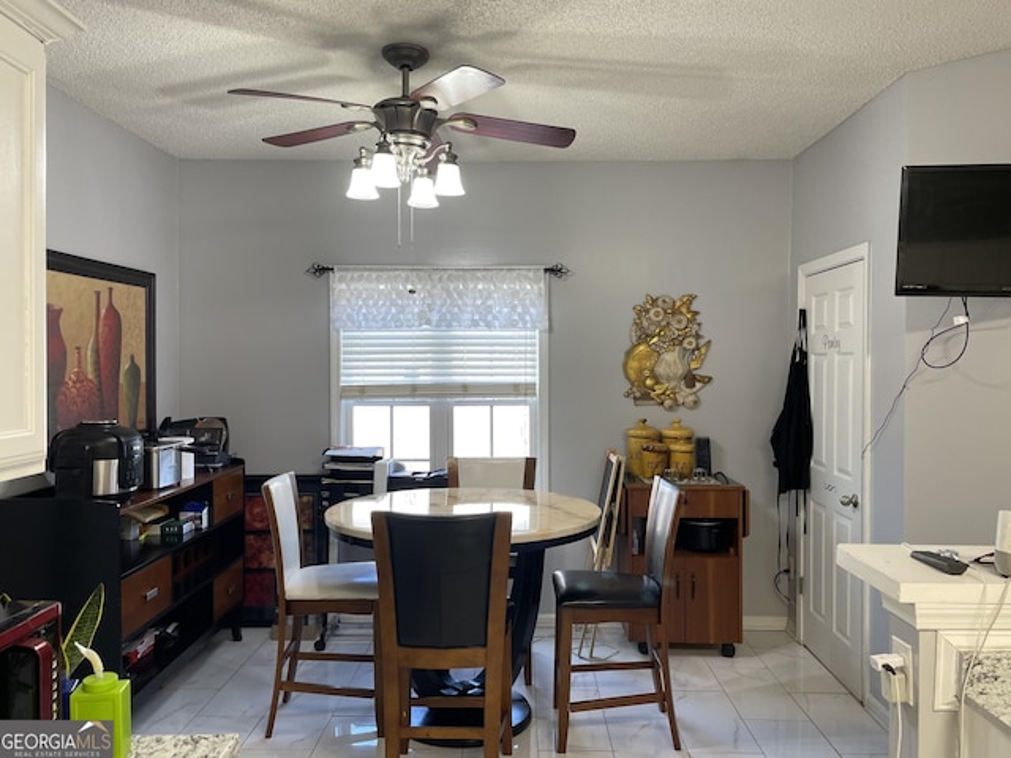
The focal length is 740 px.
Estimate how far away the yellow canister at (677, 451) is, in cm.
402.0
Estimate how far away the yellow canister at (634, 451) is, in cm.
412.9
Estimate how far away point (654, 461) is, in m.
4.020
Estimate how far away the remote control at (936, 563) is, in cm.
152.4
